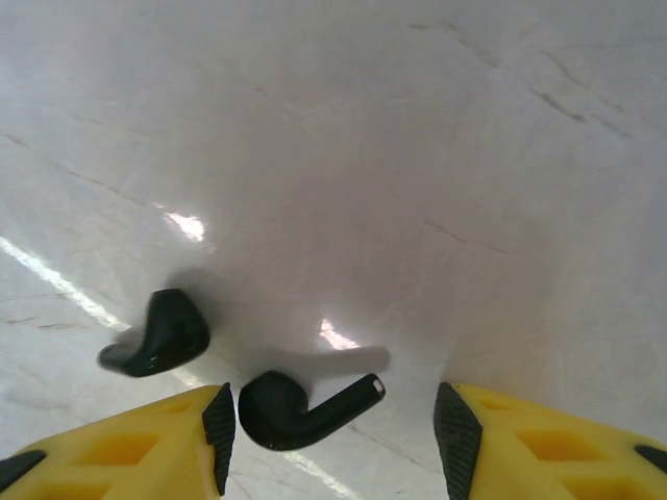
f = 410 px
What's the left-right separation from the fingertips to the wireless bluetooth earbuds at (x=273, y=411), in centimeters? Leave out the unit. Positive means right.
-1.3
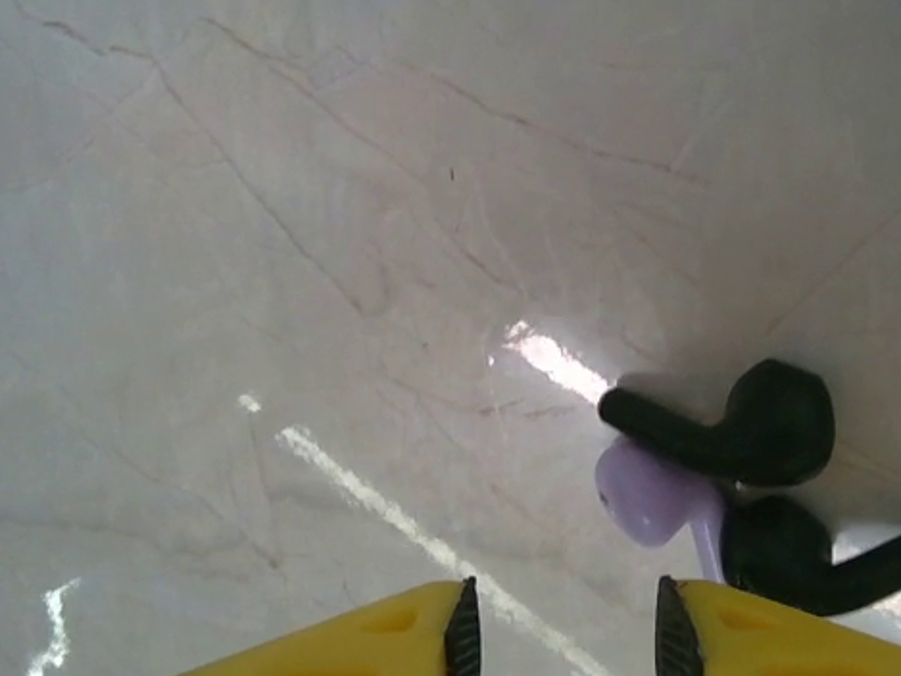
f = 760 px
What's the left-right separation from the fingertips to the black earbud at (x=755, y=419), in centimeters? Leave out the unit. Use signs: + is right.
2.4
